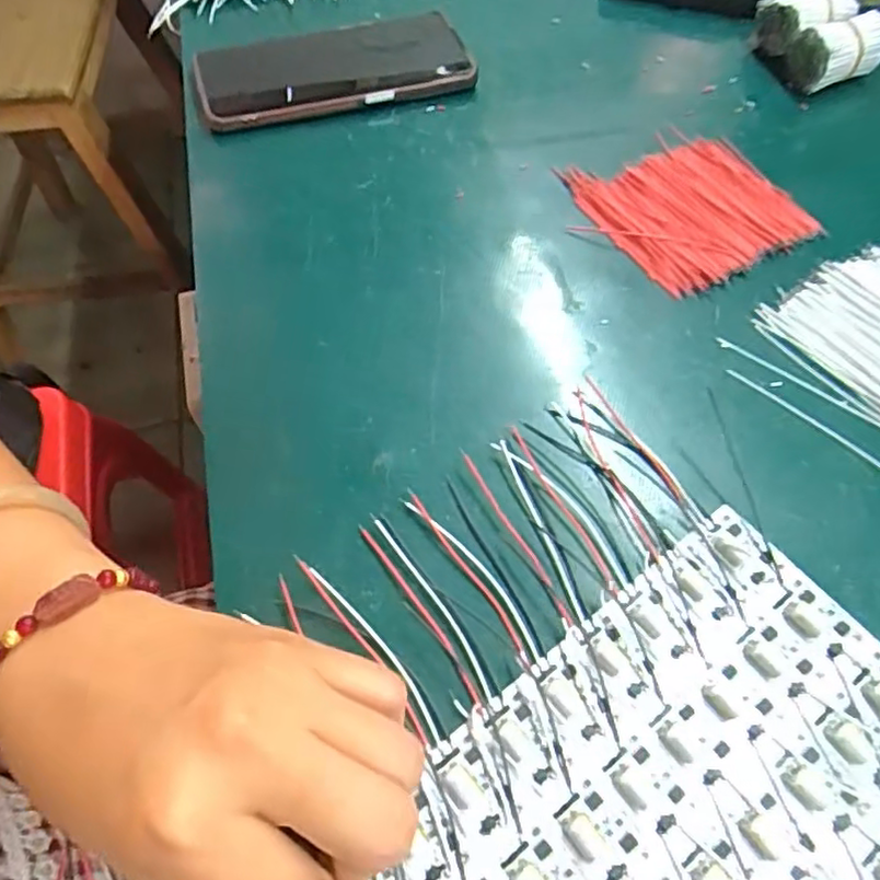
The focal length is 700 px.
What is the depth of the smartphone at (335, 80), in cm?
42.6
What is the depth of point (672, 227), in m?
0.366
